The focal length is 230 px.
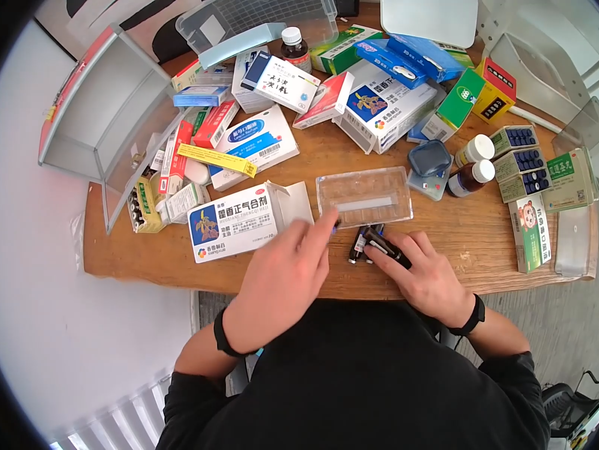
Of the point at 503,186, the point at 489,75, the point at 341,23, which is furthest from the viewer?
the point at 341,23

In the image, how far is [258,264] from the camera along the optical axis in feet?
0.78

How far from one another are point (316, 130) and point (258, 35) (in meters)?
0.20

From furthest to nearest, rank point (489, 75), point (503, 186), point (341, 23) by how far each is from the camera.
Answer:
1. point (341, 23)
2. point (503, 186)
3. point (489, 75)

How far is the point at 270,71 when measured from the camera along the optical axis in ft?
0.96

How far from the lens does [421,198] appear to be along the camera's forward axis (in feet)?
1.08

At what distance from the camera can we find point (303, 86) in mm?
320

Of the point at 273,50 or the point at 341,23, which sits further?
the point at 341,23

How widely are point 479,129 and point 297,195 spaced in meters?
0.38

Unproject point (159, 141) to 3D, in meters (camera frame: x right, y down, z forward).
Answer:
(-0.263, -0.150, 0.347)

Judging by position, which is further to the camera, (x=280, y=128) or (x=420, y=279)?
(x=280, y=128)

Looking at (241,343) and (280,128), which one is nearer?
(241,343)

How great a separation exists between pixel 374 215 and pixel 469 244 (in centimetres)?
18.2

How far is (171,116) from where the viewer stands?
1.414 feet

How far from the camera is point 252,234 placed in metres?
0.33

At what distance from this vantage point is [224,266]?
1.238ft

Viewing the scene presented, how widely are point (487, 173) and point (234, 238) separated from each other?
14.39 inches

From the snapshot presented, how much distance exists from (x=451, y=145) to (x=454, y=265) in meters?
0.21

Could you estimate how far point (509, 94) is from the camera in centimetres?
21.7

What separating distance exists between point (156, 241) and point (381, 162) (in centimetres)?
45.8

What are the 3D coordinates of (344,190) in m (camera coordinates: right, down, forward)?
(0.069, -0.053, 0.349)

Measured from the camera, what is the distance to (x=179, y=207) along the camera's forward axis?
0.36 metres

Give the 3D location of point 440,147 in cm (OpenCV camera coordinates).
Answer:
(21.9, -12.2, 29.6)
